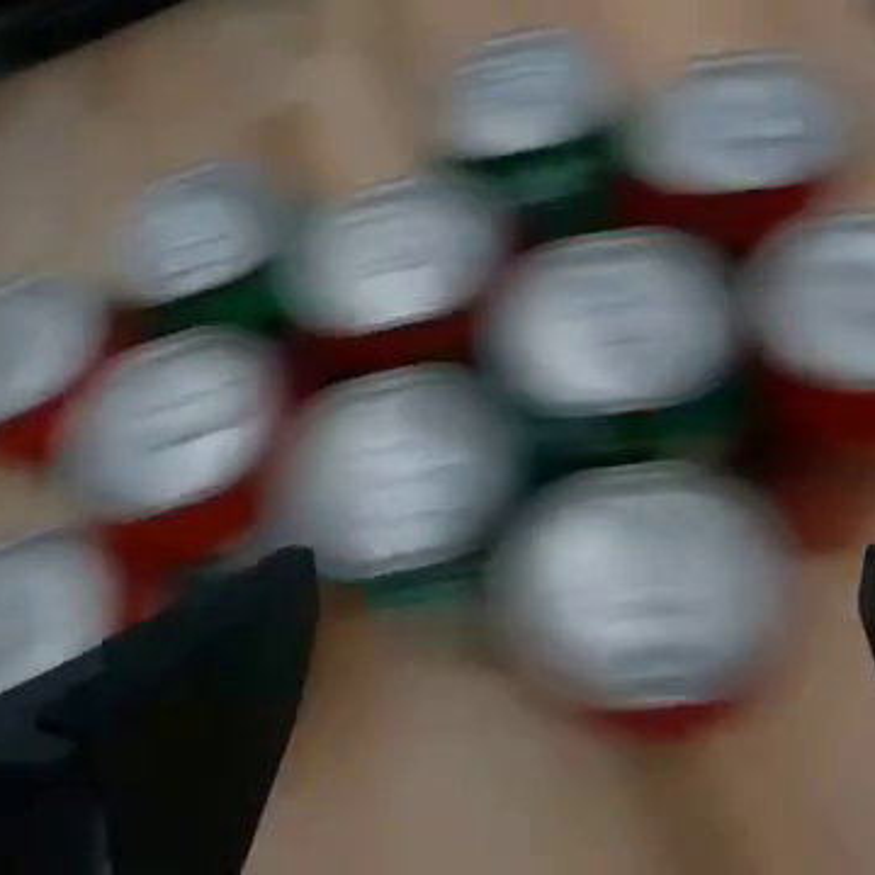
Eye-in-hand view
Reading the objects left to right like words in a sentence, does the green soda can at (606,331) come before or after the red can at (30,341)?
After
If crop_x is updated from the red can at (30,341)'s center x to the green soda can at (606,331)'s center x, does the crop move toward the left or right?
Right
